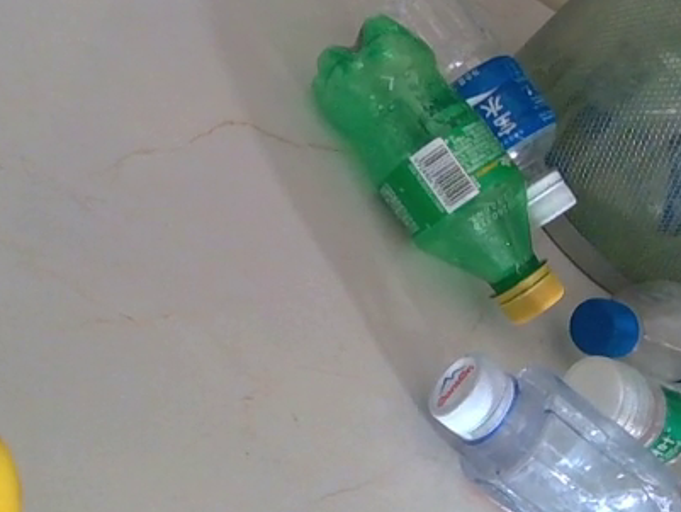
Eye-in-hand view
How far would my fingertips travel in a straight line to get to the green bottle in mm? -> 216
